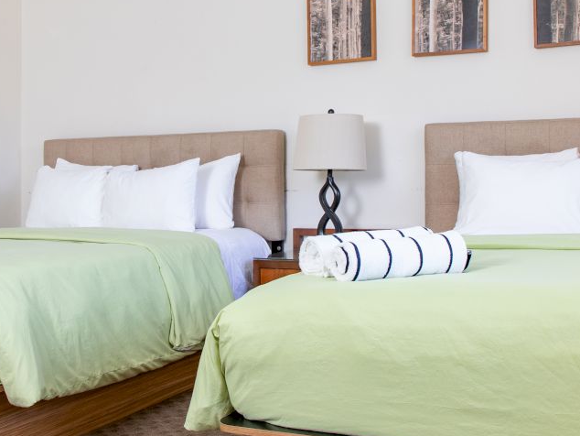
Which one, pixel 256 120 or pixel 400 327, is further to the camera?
pixel 256 120

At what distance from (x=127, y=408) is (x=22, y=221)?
240 cm

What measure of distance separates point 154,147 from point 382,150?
129 cm

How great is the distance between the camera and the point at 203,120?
4944 mm

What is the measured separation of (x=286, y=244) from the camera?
187 inches

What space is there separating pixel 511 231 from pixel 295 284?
1.51 metres

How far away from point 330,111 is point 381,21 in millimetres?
540

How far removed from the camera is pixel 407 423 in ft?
6.92

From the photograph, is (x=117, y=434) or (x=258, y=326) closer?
(x=258, y=326)

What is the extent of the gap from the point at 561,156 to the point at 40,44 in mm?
3255

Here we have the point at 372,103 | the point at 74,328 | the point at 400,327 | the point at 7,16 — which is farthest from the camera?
the point at 7,16

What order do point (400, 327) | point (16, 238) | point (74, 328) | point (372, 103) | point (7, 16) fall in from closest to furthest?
point (400, 327), point (74, 328), point (16, 238), point (372, 103), point (7, 16)

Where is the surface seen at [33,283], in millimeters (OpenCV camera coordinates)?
(-845, 214, 2934)

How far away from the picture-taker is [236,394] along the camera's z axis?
229 cm

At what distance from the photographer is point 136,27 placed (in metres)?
5.12

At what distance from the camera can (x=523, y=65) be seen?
4.17m

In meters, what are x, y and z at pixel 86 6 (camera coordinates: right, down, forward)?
(-1.23, -1.27, 5.28)

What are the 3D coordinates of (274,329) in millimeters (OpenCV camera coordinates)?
(-38, 275, 2236)

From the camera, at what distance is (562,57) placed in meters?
4.10

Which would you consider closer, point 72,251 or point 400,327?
point 400,327

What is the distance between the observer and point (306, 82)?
4665mm

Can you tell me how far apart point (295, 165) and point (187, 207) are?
1.90ft

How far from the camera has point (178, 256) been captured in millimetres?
3663
